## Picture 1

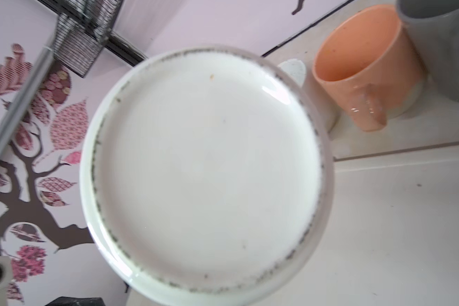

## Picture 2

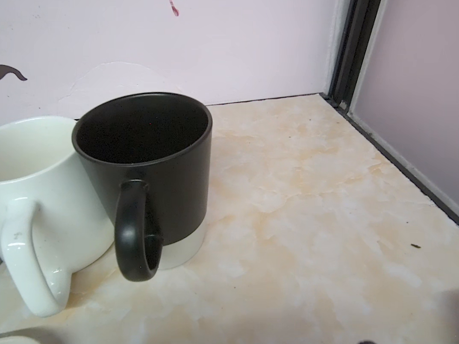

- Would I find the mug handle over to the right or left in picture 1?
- right
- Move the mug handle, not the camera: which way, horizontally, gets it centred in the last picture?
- right
